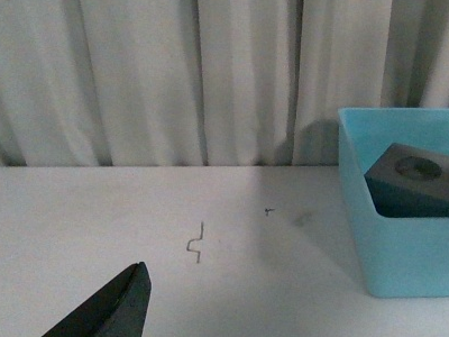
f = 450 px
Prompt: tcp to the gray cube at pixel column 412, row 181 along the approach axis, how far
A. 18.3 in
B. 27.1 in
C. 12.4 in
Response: C

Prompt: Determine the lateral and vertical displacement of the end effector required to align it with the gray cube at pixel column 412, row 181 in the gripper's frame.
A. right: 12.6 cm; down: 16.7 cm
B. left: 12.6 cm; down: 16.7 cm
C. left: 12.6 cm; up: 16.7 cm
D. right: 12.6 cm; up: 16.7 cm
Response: A

